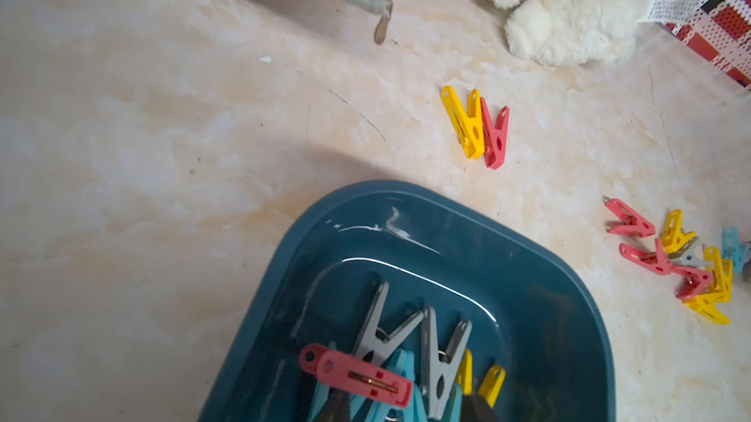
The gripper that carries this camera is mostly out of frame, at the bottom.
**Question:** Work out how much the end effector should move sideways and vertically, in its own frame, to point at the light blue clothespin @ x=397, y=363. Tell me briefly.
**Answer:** Move the gripper 3 millimetres left and 35 millimetres down.

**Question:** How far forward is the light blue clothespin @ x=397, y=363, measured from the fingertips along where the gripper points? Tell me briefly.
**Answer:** 51 millimetres in the pointing direction.

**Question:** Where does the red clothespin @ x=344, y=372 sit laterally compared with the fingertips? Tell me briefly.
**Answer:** Looks like 25 millimetres left.

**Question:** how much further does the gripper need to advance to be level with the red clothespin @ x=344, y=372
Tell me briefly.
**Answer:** Roughly 26 millimetres ahead of the tips.

